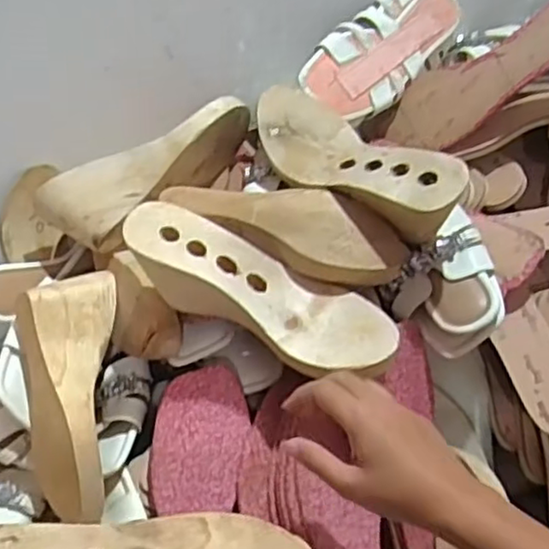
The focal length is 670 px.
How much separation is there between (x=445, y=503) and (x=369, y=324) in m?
0.18

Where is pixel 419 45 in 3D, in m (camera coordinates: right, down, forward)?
(0.151, -0.239, 0.708)

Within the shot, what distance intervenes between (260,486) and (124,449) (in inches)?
4.94

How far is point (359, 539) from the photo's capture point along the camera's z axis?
21.33 inches

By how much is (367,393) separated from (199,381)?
202mm

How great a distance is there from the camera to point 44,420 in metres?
0.58

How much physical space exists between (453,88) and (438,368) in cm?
27.5

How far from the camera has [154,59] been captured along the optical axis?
67.5 centimetres

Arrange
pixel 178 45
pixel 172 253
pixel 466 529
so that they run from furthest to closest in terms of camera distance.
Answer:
pixel 178 45, pixel 172 253, pixel 466 529

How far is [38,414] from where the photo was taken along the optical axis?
58.5 cm

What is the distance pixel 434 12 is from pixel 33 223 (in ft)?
1.57

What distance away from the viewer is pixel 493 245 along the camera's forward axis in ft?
1.98

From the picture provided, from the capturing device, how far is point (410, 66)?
2.304 feet

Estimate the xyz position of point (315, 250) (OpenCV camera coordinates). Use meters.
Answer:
(0.034, -0.019, 0.558)

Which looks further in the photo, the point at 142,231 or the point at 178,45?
the point at 178,45

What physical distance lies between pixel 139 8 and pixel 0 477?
463 millimetres

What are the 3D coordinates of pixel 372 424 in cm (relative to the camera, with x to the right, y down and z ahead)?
(5.9, 9.0, 40.6)

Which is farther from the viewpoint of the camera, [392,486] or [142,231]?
[142,231]

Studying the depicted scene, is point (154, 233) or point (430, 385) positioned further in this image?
point (430, 385)

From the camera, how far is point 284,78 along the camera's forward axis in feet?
2.41

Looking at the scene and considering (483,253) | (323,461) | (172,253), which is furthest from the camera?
(483,253)

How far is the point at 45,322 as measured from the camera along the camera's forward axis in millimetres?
582

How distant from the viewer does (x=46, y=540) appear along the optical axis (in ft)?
1.28
